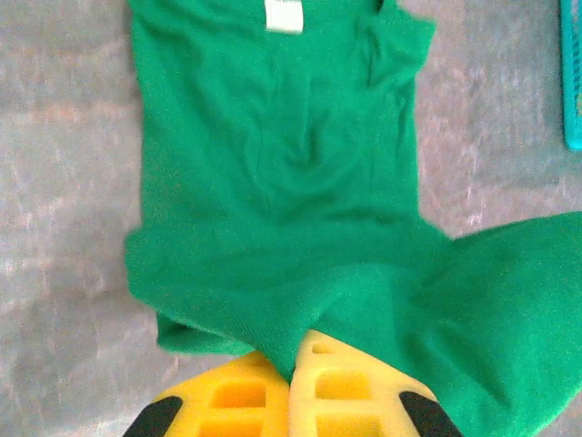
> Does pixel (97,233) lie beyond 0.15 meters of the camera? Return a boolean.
True
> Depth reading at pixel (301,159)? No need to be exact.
0.27 meters
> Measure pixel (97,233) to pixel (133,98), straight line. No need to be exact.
0.08 meters
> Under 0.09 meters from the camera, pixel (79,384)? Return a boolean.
False
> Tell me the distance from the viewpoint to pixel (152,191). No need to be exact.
0.22 meters
